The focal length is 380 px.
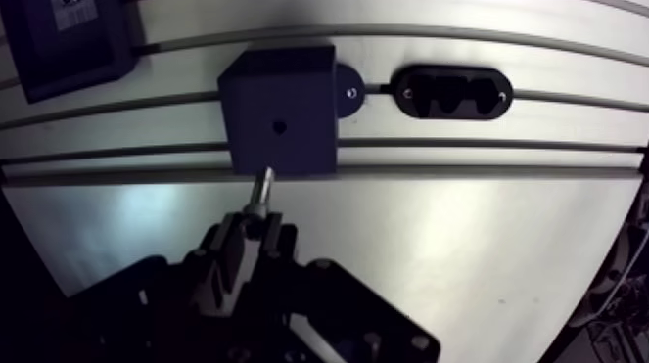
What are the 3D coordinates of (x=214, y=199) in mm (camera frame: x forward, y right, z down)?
(358, -107, 17)

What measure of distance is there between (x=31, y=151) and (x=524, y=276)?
615mm

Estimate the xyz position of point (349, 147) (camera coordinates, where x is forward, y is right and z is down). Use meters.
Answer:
(0.333, 0.023, -0.030)

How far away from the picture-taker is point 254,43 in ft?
0.925

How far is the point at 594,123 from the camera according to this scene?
0.299 m

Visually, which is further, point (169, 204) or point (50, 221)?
point (50, 221)

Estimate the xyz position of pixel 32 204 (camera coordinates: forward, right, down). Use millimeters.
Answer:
(375, -375, 26)

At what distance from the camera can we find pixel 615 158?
0.319 metres

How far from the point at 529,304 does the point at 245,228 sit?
0.440m

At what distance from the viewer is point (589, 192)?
0.330 m

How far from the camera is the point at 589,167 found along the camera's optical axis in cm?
32.8

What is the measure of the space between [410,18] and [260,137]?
0.479ft

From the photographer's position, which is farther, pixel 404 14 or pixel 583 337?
pixel 583 337

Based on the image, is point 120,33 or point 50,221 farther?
point 50,221

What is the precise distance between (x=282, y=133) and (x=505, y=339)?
467mm

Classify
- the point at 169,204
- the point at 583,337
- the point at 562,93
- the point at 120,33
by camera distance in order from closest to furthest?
1. the point at 120,33
2. the point at 562,93
3. the point at 169,204
4. the point at 583,337

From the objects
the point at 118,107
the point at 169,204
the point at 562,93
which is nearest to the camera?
the point at 562,93

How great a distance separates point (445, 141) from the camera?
32.7 cm

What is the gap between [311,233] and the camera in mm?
378

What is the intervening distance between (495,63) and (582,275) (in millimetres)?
325

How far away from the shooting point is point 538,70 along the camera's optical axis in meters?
0.278

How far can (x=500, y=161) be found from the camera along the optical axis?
1.090 ft

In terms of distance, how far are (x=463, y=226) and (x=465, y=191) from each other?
0.146ft
